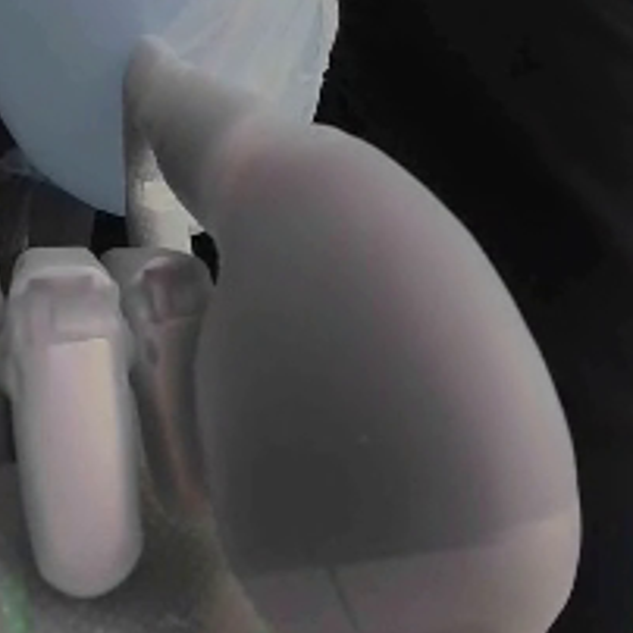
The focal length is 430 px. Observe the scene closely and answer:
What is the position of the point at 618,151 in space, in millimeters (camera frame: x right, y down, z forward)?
(831, -305, 969)

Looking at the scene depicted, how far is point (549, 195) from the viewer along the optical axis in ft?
2.967

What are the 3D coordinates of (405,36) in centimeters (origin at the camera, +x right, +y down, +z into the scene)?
(19.4, -44.0, 77.0)

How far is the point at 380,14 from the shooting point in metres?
0.750

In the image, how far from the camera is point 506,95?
0.848 m

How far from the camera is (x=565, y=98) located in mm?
899

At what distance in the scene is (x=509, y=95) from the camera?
851mm

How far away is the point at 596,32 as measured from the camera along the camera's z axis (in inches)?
35.95

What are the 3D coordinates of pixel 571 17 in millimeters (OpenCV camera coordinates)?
(688, -568, 884)

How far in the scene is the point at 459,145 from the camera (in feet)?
2.708

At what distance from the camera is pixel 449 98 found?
31.90 inches

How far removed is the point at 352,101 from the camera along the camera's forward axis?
75.4 centimetres
